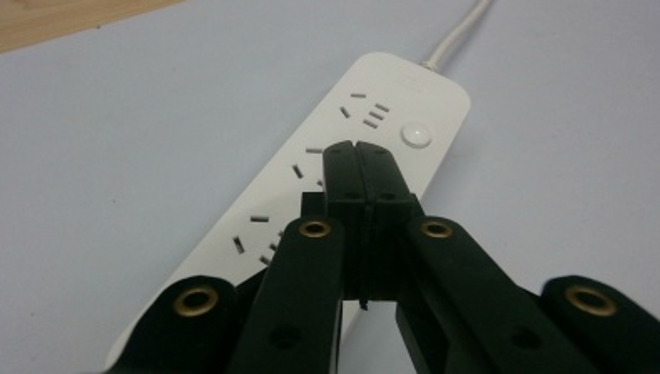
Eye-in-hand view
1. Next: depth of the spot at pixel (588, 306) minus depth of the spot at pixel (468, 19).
-211 mm
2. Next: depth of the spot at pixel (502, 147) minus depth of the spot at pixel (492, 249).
34 mm
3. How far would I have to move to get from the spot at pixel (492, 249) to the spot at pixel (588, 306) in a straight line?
137 mm
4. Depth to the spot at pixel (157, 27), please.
271 mm
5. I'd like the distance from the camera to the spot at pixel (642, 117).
236 mm
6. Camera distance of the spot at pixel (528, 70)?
255 mm
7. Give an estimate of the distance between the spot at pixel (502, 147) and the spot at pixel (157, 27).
258 mm
